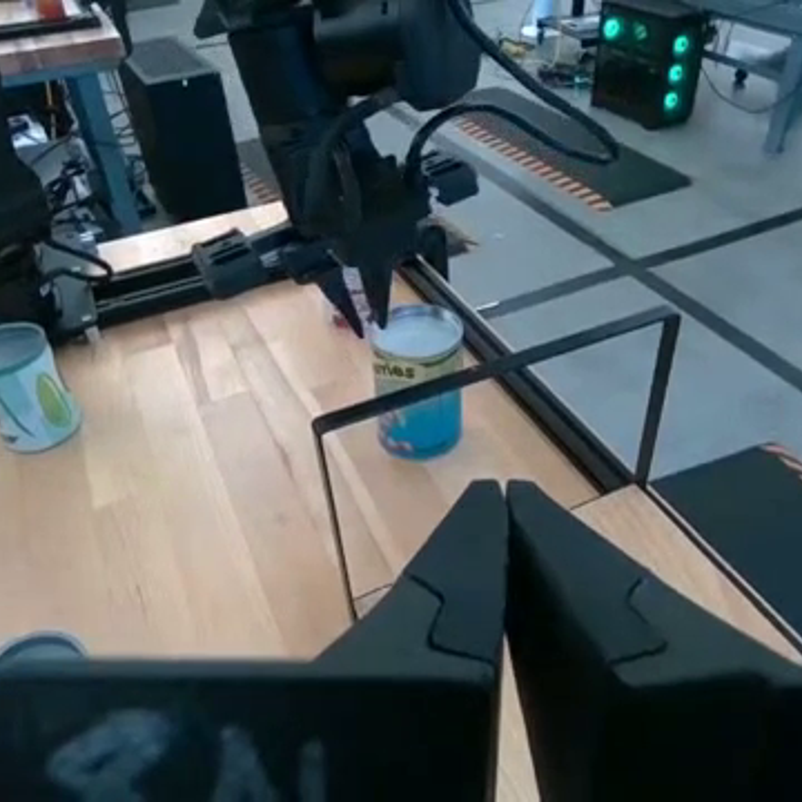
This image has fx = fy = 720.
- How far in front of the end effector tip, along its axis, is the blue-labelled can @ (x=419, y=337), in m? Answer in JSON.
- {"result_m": 0.400}
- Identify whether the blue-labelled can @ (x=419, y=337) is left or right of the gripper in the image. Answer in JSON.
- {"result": "left"}
